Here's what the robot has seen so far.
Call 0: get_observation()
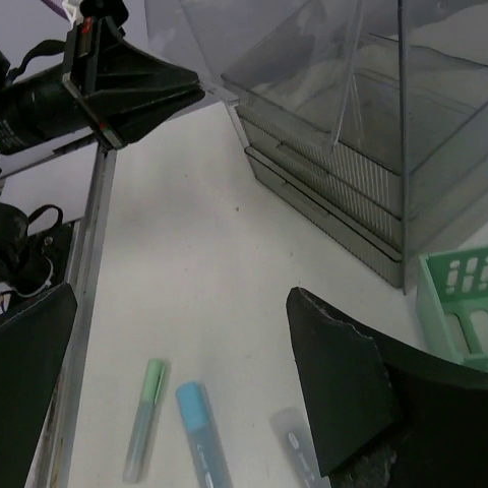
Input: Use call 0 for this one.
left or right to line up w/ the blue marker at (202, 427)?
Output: Right.
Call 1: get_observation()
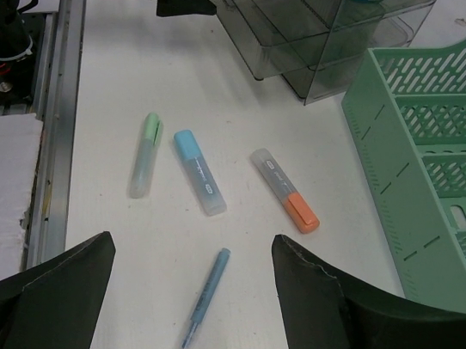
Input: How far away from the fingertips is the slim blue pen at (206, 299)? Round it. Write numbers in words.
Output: Eight inches.
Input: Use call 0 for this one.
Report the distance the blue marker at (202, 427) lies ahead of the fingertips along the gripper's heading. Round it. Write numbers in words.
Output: One inch.
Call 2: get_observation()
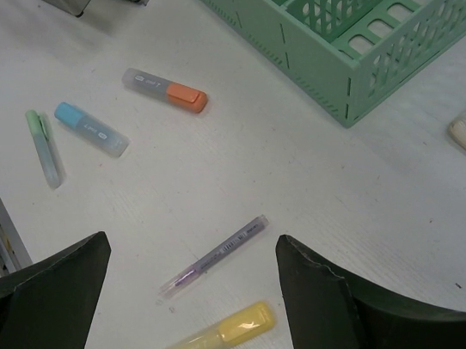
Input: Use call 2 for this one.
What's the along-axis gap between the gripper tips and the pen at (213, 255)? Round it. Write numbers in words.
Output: Three inches.
